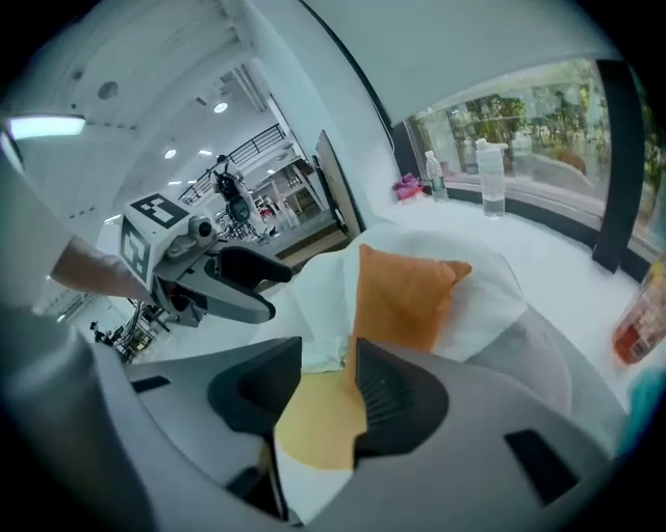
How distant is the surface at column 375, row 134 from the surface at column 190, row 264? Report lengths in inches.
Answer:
Looks like 37.9in.
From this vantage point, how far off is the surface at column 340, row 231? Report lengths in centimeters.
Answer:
175.7cm.
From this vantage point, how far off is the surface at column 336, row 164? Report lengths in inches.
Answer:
Maybe 42.4in.
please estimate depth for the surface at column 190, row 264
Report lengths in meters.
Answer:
It's 0.130m away.
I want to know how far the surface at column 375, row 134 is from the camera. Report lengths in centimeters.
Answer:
The depth is 69.0cm.
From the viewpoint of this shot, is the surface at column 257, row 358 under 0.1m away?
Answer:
yes
